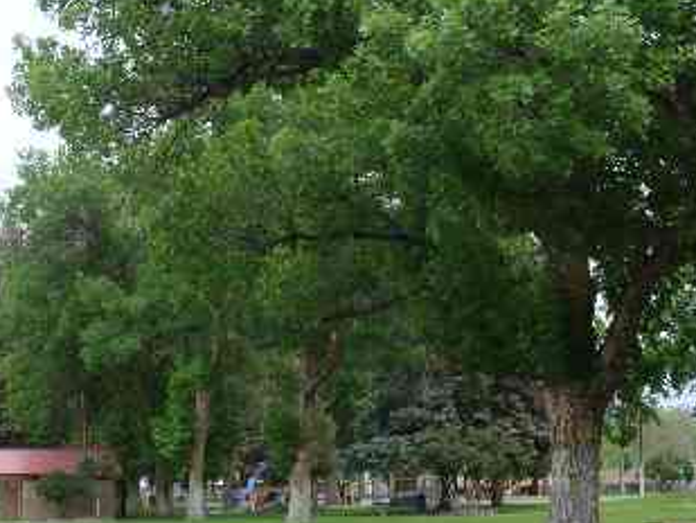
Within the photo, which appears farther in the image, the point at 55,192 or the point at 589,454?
the point at 55,192

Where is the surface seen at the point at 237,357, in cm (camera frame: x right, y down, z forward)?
(-491, 426, 6541)

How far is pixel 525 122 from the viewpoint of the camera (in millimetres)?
16754

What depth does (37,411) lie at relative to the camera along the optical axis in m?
69.4

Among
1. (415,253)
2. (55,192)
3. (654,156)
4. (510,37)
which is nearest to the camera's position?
(510,37)

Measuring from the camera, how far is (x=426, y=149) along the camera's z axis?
62.9 ft

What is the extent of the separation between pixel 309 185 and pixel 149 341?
4299 centimetres

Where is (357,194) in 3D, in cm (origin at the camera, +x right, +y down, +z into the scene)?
(15, -109, 2420)

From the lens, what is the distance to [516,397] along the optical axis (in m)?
71.4

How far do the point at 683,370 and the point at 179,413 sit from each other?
4271cm

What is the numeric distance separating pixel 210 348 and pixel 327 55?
132 ft

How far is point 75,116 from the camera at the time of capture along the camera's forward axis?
2424 cm

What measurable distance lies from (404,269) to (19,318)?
4482 centimetres

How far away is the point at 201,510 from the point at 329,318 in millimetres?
41373

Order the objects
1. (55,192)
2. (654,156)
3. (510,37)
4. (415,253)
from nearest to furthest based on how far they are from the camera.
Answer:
(510,37), (654,156), (415,253), (55,192)

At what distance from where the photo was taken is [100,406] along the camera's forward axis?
72.3 meters

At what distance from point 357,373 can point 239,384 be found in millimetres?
5493

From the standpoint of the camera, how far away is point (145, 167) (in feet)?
86.7

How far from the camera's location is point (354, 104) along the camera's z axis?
21397mm

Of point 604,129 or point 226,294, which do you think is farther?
point 226,294

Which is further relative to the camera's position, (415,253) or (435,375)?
(435,375)

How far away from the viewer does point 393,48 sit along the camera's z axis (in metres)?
18.3

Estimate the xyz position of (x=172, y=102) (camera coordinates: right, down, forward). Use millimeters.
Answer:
(-2933, -2646, 24821)
